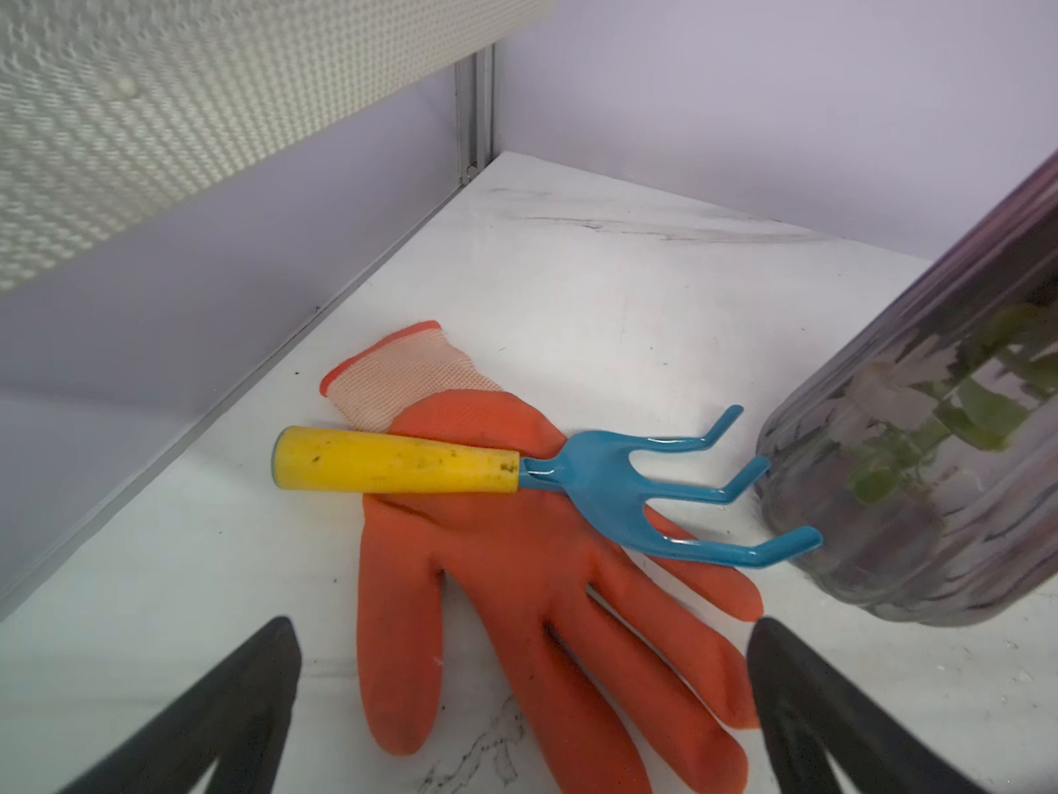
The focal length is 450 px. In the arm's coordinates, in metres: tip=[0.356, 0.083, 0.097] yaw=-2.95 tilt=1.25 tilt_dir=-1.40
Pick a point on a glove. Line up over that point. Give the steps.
Glove: pixel (524, 584)
Going straight down, the gripper lands at: (515, 725)
Offset right in the image ≈ 0.002 m
Offset up in the image ≈ 0.036 m
Image right, in the arm's axes = (cos(yaw), sin(yaw)) = (cos(-2.95), sin(-2.95)) = (-0.982, -0.190)
Image up, in the arm's axes = (-sin(yaw), cos(yaw)) = (0.190, -0.982)
Move = offset right × image right + offset up × image up = 0.002 × (-0.982, -0.190) + 0.036 × (0.190, -0.982) = (0.005, -0.036) m
New position = tip + move = (0.356, 0.083) + (0.005, -0.036) = (0.361, 0.047) m
Length of the move = √(0.005² + (-0.036)²) = 0.036 m
Lined up before moving (within 0.02 m)? 0.036 ≥ 0.02, so no
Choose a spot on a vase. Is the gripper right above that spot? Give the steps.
Vase: pixel (977, 425)
Going straight down, the gripper lands at: (515, 725)
Offset right in the image ≈ 0.127 m
Offset up in the image ≈ 0.050 m
Image right, in the arm's axes = (cos(yaw), sin(yaw)) = (cos(-2.95), sin(-2.95)) = (-0.982, -0.190)
Image up, in the arm's axes = (-sin(yaw), cos(yaw)) = (0.190, -0.982)
Move = offset right × image right + offset up × image up = 0.127 × (-0.982, -0.190) + 0.050 × (0.190, -0.982) = (-0.115, -0.073) m
New position = tip + move = (0.356, 0.083) + (-0.115, -0.073) = (0.241, 0.010) m
Length of the move = √((-0.115)² + (-0.073)²) = 0.136 m
Lined up (within 0.02 m)? 0.136 ≥ 0.02, so no
